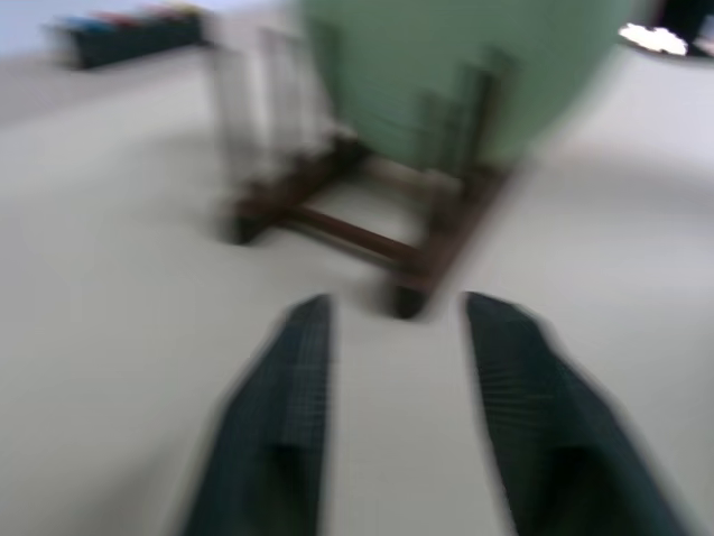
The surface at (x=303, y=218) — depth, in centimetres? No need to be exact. 25 cm from the camera.
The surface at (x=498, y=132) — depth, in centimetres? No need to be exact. 24 cm from the camera.
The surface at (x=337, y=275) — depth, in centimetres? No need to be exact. 22 cm from the camera.
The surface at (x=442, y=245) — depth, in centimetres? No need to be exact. 21 cm from the camera.
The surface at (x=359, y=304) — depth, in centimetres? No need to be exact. 20 cm from the camera.
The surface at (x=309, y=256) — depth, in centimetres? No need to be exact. 23 cm from the camera.
